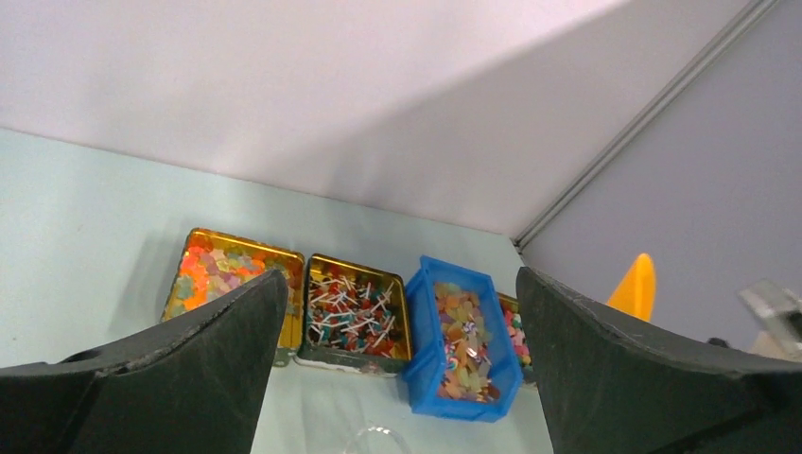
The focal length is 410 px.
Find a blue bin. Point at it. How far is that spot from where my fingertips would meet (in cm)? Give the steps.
Where the fingertips would meet: pixel (397, 276), depth: about 14.9 cm
Blue bin: pixel (425, 373), depth: about 59.7 cm
Ahead = object depth - fingertip depth = 59.7 - 14.9 = 44.8 cm
Right of the fingertips: about 3.4 cm
Down from the fingertips: about 19.6 cm
Straight-line distance = sqrt(ahead^2 + right^2 + down^2) = sqrt(44.8^2 + 3.4^2 + 19.6^2) = 49.0 cm
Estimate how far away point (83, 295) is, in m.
0.495
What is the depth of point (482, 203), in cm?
102.5
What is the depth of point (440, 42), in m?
0.673
